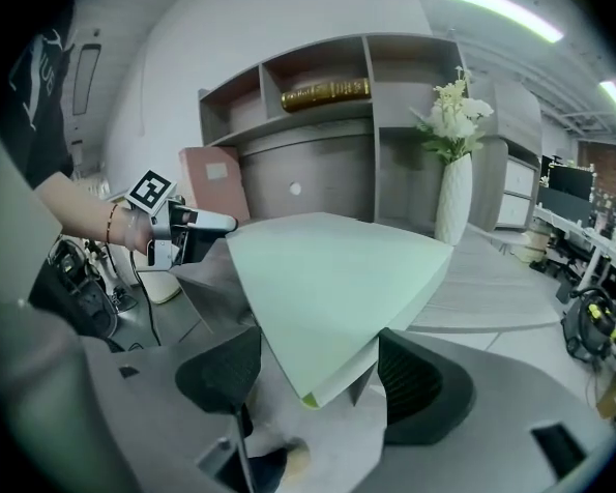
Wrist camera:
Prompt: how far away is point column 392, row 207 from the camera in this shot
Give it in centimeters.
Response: 49.3

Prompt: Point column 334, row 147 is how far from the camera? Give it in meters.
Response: 0.480

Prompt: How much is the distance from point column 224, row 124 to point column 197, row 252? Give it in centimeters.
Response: 64.3

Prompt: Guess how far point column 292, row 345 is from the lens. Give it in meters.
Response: 0.079

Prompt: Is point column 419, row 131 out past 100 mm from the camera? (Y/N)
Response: Y

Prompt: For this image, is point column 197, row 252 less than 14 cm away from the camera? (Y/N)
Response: N

